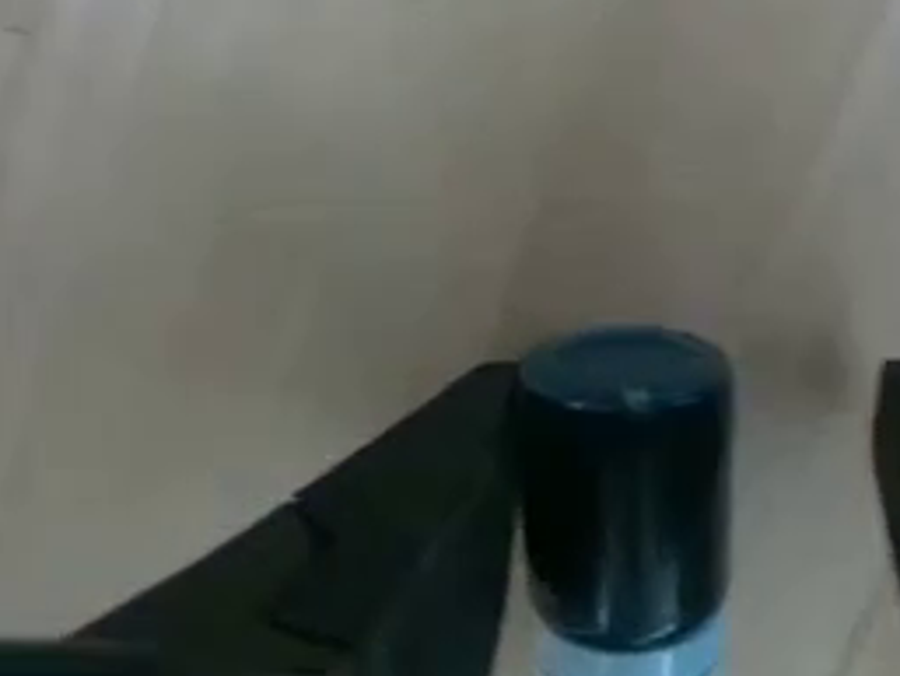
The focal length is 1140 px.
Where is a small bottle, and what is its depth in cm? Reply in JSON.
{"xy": [625, 394], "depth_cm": 8.9}
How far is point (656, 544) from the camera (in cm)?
9.2
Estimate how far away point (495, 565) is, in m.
0.098
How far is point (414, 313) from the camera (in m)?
0.104
